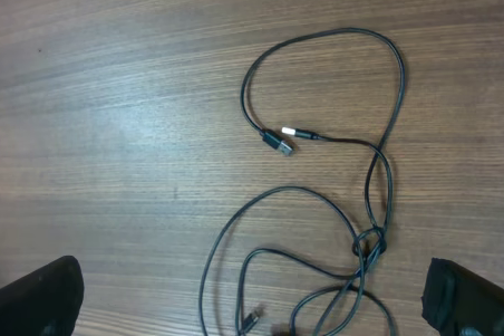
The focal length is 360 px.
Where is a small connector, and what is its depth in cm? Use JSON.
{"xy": [270, 137], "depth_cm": 33.8}
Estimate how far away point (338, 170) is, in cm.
32.8
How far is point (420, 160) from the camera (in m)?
0.309
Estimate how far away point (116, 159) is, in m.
0.395
